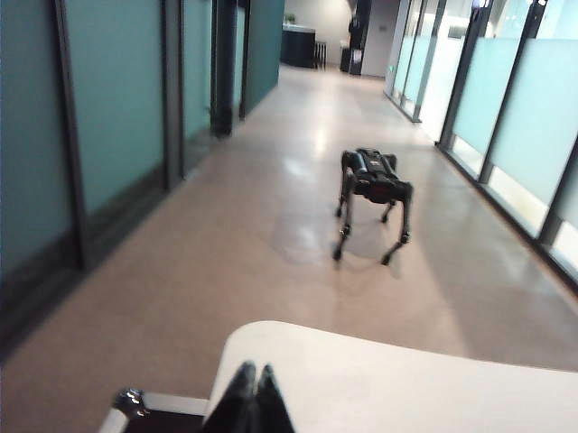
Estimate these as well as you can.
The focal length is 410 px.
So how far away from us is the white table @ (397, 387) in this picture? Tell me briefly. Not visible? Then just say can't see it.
0.4 m from the camera.
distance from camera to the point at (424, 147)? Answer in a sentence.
The point at (424, 147) sits about 4.5 m away.
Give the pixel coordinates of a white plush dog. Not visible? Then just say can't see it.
can't see it
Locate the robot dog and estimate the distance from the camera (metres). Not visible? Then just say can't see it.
(372, 195), 1.9 m
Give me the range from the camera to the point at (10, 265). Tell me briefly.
Estimated at 1.3 m.
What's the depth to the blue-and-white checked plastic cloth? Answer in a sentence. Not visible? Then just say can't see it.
can't see it
